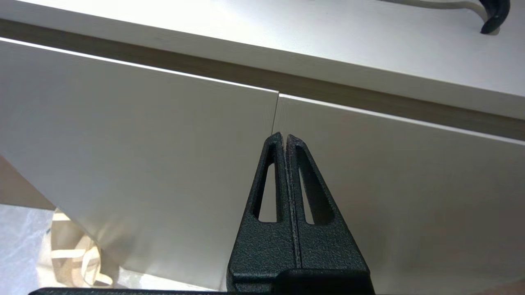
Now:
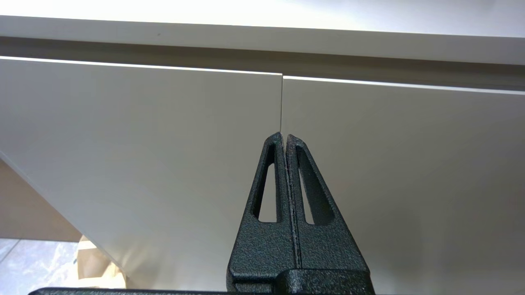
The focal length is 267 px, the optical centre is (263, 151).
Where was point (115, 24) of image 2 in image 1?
[108, 20]
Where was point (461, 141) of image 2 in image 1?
[436, 171]
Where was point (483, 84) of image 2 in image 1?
[465, 126]
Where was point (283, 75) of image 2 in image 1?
[279, 93]
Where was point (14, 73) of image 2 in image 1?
out of view
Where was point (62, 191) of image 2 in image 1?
[38, 167]
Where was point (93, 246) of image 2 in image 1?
[68, 219]
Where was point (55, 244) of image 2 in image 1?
[27, 210]
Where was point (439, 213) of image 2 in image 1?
[407, 226]
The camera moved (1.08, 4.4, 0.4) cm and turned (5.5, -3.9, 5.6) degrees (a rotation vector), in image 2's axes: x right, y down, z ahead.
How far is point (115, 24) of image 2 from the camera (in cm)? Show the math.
In image 1: (108, 20)
Lens distortion: small
With the camera's turn undone = (108, 20) rotated by (-5.5, 3.9, -5.6) degrees = (127, 68)
Disparity in y = 68 − 24 = 44 px
Pixels from centre = 68 − 151 = -83 px
Depth = (focal length × move down − pixels from centre × move ahead) ÷ disparity = (267 × 4.4 − (-83) × 0.4) ÷ 44 = (1174.8 − (-33.2)) ÷ 44 = 1208 ÷ 44 = 27.5 cm
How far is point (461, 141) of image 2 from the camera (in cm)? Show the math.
In image 1: (436, 171)
Lens distortion: small
With the camera's turn undone = (436, 171) rotated by (-5.5, 3.9, -5.6) degrees = (467, 180)
Disparity in y = 180 − 141 = 39 px
Pixels from centre = 180 − 151 = 29 px
Depth = (focal length × move down − pixels from centre × move ahead) ÷ disparity = (267 × 4.4 − 29 × 0.4) ÷ 39 = (1174.8 − 11.6) ÷ 39 = 1163.2 ÷ 39 = 29.8 cm
